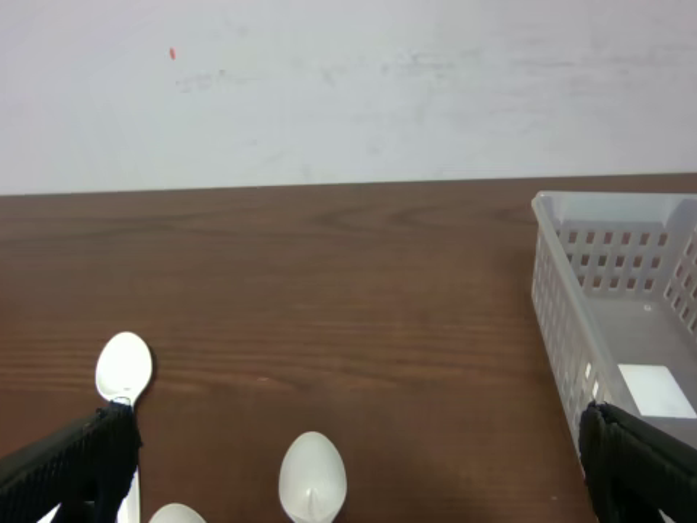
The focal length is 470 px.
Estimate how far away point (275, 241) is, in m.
0.50
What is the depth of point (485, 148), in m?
0.59
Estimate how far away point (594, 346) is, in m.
0.23
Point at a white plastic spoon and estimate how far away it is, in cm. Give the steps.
Pixel: (312, 474)
Edges: (280, 477), (346, 477)
Apparent size = 346 - 280 = 66 px
Real size ≈ 3.7 cm
Depth = focal length × real size / apparent size = 470 × 3.7 / 66 = 26.3 cm
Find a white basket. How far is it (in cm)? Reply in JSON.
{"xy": [667, 292], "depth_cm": 37.2}
